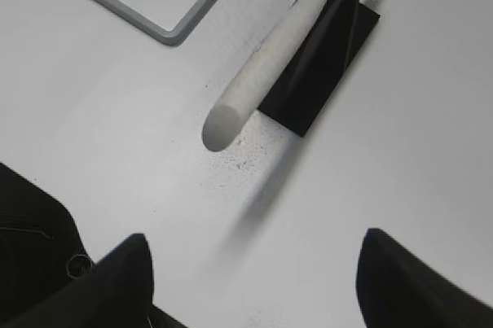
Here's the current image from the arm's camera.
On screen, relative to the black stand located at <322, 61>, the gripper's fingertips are lower.
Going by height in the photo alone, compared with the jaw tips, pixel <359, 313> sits lower.
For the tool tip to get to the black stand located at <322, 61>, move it 6.5cm right, 2.0cm up and 28.5cm forward.
